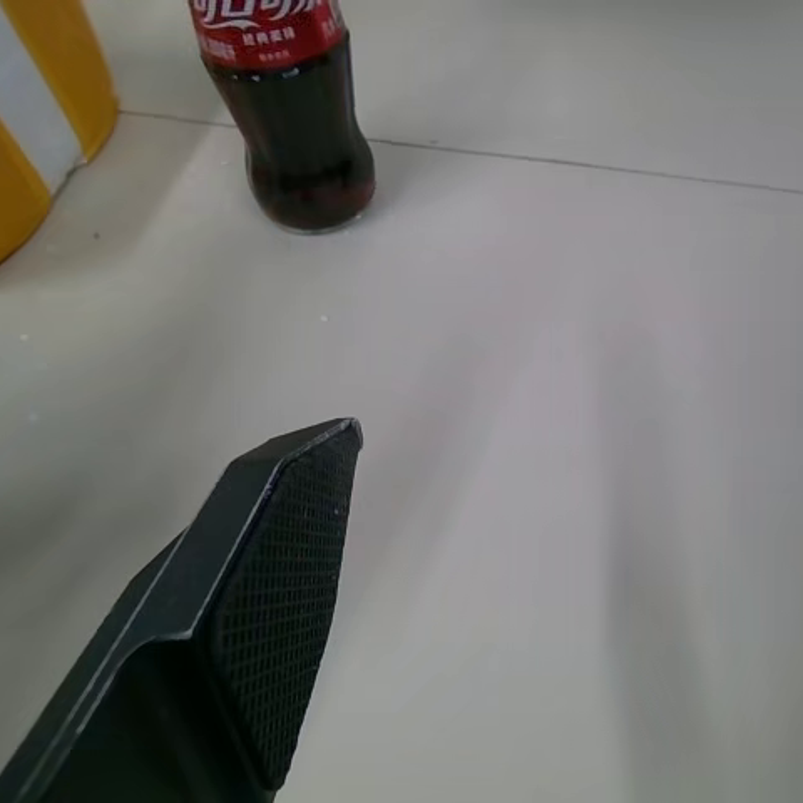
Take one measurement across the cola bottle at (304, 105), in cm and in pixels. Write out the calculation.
True size ≈ 4.7 cm
Opposite edges: (235, 120), (352, 96)
Apparent size = √((352 - 235)² + (120 - 96)²) = 119 px
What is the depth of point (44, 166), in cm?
29.8
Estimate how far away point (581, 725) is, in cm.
19.1
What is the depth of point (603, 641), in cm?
20.5
